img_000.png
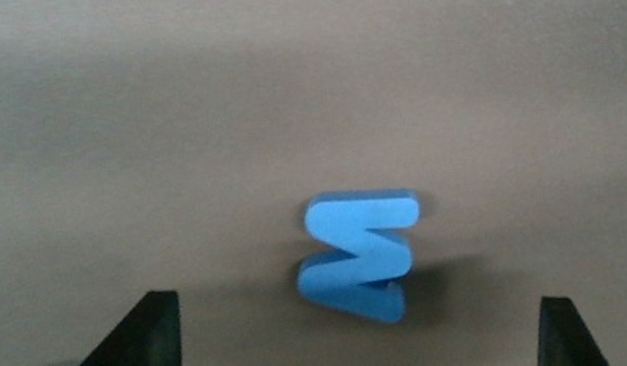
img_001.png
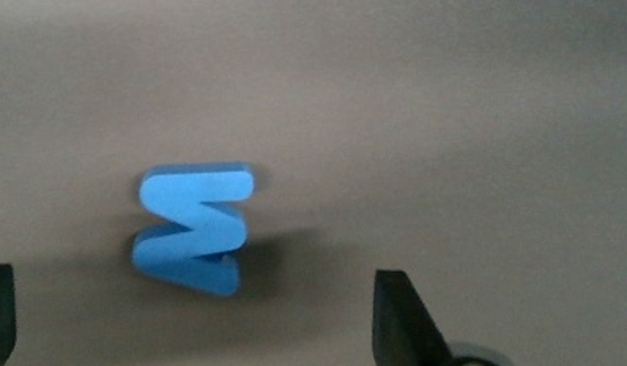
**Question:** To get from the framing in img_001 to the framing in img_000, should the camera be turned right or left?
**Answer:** left

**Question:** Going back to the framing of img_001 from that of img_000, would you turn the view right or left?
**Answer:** right

